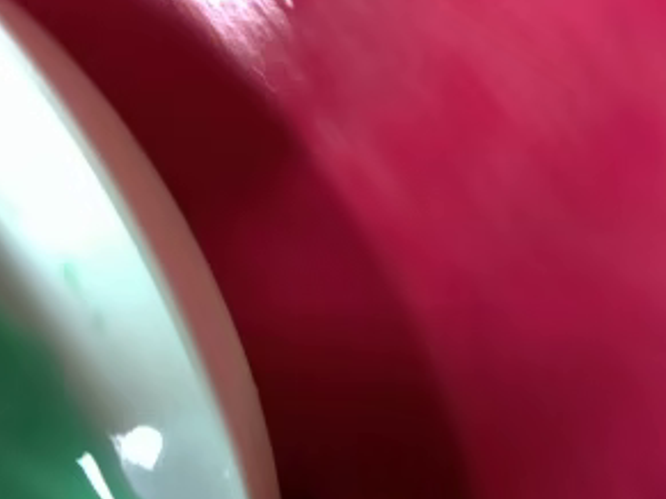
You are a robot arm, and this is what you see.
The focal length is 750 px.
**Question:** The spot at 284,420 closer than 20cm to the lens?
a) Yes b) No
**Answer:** a)

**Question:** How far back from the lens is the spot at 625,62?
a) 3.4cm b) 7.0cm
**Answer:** b)

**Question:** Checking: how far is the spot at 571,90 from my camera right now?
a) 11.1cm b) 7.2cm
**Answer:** b)

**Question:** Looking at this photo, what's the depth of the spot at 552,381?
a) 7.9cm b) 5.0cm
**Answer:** a)

